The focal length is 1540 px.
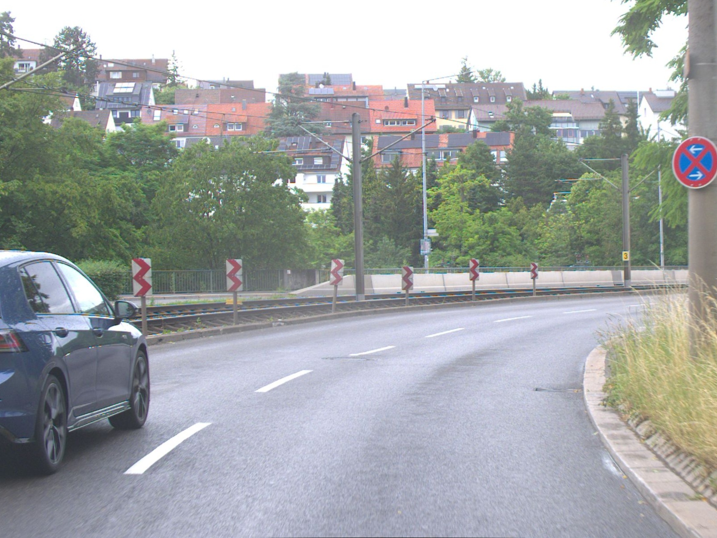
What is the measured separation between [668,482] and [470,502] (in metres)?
1.30

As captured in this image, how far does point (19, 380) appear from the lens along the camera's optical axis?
9010mm

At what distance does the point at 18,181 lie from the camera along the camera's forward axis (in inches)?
2197

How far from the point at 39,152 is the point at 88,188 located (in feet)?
11.1

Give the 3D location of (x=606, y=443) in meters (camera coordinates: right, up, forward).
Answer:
(1.92, -1.34, 11.81)

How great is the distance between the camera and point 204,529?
8.20m

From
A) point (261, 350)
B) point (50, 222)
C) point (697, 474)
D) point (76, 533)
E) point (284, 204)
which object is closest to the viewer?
point (76, 533)

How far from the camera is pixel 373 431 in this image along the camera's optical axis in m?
12.7

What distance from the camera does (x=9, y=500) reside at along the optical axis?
897 cm

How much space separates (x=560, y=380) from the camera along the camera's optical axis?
18.6m

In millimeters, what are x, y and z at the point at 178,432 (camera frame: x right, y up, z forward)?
(-1439, -1299, 12289)

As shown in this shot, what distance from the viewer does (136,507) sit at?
885 cm

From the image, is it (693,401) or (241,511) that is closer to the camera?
(241,511)

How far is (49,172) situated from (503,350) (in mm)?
39835

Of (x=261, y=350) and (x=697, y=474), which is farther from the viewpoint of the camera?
(x=261, y=350)

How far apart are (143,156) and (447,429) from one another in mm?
65226

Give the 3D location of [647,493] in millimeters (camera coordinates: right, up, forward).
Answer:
(1779, -1371, 9429)

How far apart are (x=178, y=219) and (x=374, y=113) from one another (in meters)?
27.1

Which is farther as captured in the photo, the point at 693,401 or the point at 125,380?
the point at 125,380

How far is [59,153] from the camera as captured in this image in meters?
60.8

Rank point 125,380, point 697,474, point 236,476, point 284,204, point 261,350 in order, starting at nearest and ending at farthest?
1. point 697,474
2. point 236,476
3. point 125,380
4. point 261,350
5. point 284,204

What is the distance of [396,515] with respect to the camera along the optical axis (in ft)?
28.3

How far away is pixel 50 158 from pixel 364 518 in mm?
54907
